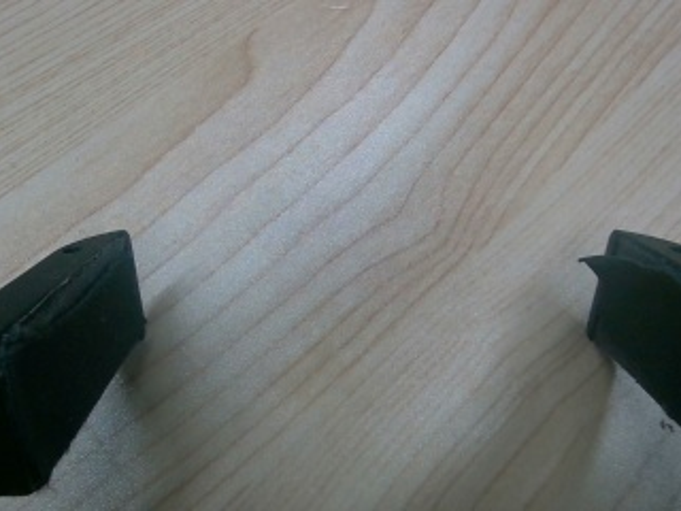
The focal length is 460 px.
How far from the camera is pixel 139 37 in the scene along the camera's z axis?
12.6 centimetres

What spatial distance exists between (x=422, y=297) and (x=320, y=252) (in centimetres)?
2.5

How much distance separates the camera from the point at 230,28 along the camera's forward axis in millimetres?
128

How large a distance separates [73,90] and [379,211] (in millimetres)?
87

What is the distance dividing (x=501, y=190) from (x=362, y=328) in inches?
1.87

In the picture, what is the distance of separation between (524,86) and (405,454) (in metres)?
0.10

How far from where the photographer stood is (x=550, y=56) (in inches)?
4.97

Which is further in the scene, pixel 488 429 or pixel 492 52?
pixel 492 52

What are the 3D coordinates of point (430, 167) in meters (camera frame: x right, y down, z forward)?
(0.022, -0.021, 0.113)

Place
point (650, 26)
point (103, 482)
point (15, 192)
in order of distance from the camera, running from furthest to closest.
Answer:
point (650, 26)
point (15, 192)
point (103, 482)

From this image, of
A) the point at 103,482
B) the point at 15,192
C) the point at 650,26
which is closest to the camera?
the point at 103,482

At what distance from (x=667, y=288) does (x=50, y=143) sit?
5.23 inches

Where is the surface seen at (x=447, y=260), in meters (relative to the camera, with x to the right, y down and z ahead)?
(0.024, 0.001, 0.104)

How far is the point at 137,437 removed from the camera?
3.53 inches

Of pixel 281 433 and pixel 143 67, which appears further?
pixel 143 67

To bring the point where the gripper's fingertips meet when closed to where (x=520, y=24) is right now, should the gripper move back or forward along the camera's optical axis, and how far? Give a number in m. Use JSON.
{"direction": "forward", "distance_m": 0.018}

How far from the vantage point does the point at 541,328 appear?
100 millimetres

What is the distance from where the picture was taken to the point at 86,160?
0.366 feet

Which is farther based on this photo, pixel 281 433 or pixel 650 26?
pixel 650 26

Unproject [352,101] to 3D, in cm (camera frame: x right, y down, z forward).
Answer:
(0.3, -4.0, 11.9)

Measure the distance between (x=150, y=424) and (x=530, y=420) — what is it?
0.08m

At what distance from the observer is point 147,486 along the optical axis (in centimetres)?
8.7

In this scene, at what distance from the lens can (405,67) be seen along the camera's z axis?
0.406ft

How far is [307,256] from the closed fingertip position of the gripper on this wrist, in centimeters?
1.7

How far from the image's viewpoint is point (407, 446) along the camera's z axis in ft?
0.30

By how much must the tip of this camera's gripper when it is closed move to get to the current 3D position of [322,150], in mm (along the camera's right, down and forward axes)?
(-12, -28, 2)

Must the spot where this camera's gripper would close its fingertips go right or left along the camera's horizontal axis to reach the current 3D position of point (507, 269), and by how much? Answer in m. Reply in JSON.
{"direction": "right", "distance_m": 0.030}
